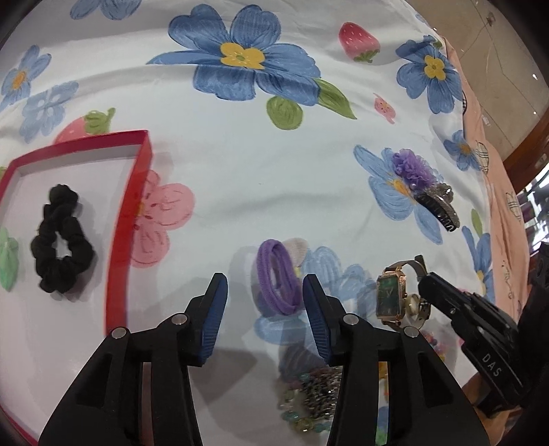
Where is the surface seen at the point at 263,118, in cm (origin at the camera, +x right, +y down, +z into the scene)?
(-0.2, -11.8, 21.1)

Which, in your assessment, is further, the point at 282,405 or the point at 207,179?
the point at 207,179

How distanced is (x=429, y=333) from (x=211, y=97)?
357 millimetres

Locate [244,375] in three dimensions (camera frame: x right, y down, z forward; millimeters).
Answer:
(-13, 94, 109)

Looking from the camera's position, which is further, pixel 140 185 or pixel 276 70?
pixel 276 70

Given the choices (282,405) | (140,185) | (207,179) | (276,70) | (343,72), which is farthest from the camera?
(343,72)

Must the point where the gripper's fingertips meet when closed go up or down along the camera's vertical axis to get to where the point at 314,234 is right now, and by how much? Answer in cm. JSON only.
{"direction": "up", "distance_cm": 2.8}

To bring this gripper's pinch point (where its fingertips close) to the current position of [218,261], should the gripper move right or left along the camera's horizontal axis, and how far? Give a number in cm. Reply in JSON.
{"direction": "left", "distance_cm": 3.1}

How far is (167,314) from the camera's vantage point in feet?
0.373

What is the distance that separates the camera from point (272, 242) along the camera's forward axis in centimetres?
15.1

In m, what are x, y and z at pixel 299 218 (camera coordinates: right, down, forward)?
(0.028, -0.006, 0.168)

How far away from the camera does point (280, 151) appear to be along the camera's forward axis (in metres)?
0.195

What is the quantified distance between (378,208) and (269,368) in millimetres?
177

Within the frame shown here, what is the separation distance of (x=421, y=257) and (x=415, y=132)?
0.424 m

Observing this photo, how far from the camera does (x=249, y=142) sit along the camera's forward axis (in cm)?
18.9

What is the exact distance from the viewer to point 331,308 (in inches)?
3.37

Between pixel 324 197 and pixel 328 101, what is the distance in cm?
21.0

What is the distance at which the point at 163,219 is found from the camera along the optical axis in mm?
140

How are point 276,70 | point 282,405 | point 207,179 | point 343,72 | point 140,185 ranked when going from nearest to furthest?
point 282,405, point 140,185, point 207,179, point 276,70, point 343,72

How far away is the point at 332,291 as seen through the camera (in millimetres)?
151

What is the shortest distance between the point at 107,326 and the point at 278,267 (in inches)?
4.56

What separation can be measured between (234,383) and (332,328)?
8.0 centimetres

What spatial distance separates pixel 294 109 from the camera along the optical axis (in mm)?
237

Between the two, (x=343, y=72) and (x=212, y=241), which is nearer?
(x=212, y=241)

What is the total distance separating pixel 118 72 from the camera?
0.167m

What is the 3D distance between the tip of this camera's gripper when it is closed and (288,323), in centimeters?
3.5

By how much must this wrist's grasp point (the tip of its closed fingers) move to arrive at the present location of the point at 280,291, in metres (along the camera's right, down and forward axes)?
(0.011, 0.010, 0.008)
